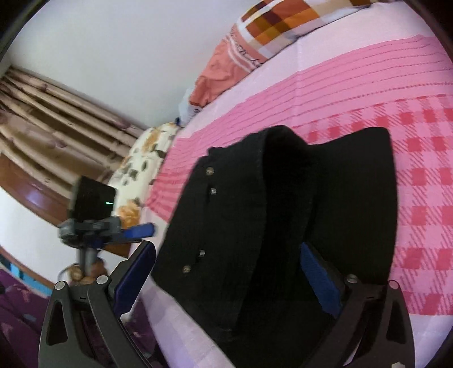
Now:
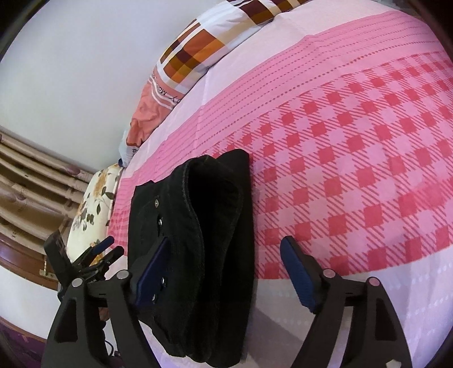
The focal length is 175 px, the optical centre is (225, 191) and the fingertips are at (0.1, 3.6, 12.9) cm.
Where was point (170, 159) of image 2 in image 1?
[252, 123]
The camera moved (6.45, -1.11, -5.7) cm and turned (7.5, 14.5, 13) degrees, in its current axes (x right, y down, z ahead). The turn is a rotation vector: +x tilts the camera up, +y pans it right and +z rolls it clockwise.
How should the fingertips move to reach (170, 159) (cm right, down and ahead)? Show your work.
Same point in image 1: (252, 123)
Lens distortion: too large to triangulate
Depth ≈ 33.5 cm
Right of the camera ≈ -11.1 cm
Down from the camera ≈ -6.3 cm
Offset = (right, down, depth) - fingertips = (-11.1, -6.3, 33.5) - (0.1, 3.6, 12.9) = (-11.2, -9.9, 20.6) cm
Between the fingers? no
